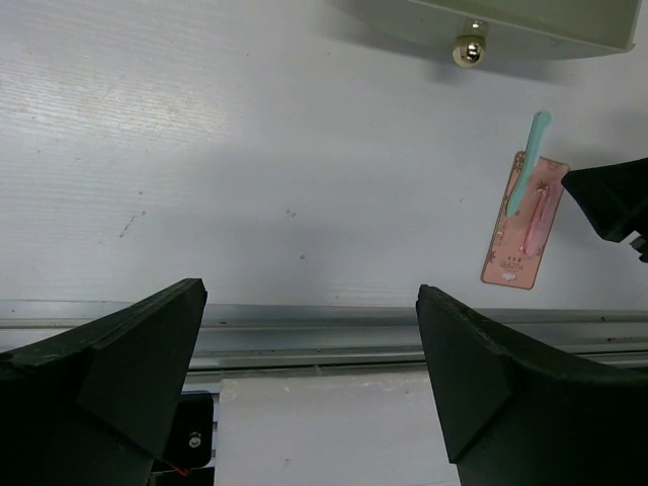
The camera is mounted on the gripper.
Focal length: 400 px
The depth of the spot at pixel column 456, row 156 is 366 mm.
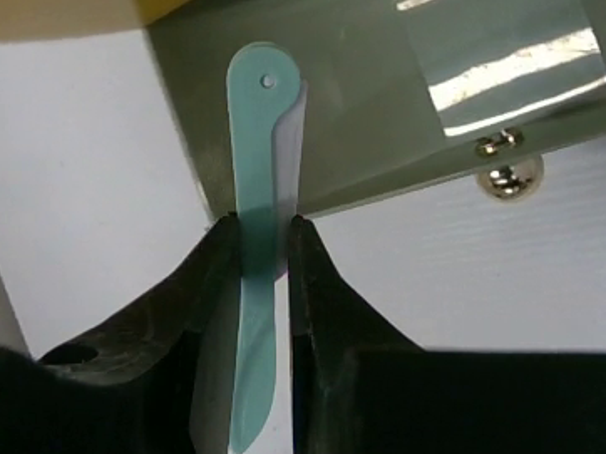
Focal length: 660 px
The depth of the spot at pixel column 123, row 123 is 423 mm.
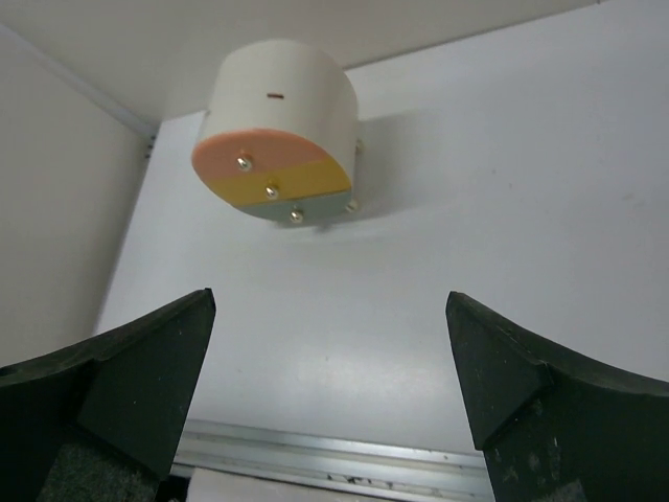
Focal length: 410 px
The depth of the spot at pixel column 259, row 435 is 629 mm.
